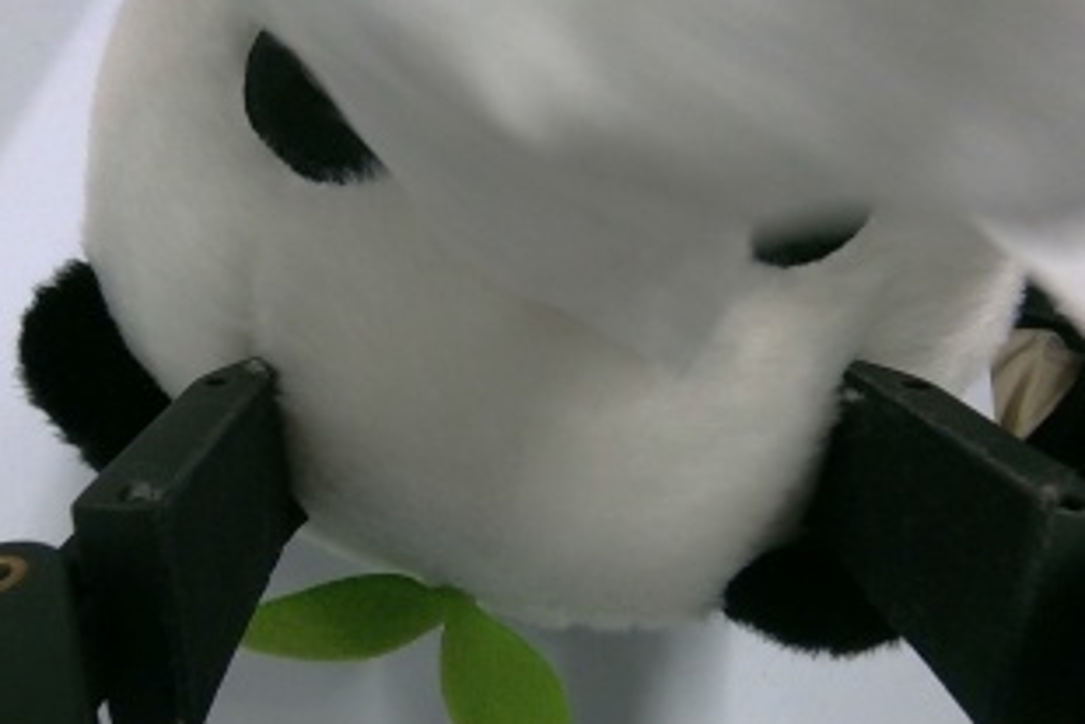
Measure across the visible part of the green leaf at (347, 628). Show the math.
Physical span ≈ 1.3 cm
Edges: (338, 580), (353, 659)
Apparent span = √((353 − 338)² + (659 − 580)²) = 80 px
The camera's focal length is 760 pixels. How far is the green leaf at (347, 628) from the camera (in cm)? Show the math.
Depth = focal length × physical span / apparent span = 760 × 1.3 / 80 = 12.3 cm
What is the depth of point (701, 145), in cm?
6.4
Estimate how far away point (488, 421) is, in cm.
9.3
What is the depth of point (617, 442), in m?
0.087
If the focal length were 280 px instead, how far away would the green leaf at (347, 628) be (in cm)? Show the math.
Depth = focal length × physical span / apparent span = 280 × 1.3 / 80 = 4.5 cm
